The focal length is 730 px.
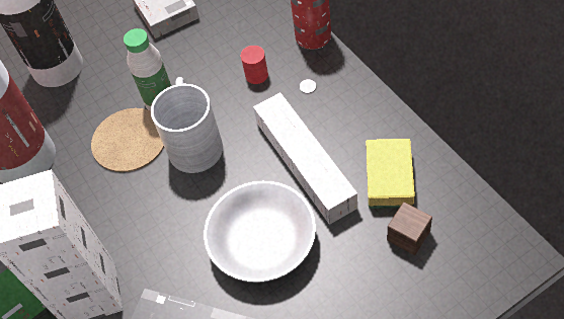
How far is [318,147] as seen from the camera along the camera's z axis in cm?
91.6

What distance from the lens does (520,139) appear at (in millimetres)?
1227

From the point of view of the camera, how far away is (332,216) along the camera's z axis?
0.885 metres

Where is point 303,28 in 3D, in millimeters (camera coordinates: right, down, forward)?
(30, -183, 1018)

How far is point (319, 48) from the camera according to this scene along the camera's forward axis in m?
1.050

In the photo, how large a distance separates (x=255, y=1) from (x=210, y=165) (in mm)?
304

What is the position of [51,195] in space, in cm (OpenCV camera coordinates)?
(-22.1, 3.5, 70.5)

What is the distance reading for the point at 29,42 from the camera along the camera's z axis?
38.85 inches

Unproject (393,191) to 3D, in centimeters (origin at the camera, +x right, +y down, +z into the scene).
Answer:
(13.4, 3.9, 88.1)

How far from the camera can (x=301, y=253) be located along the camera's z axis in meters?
0.862

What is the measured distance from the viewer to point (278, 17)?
1.097 meters

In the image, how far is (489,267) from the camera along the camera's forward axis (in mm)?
846

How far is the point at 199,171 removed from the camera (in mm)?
960
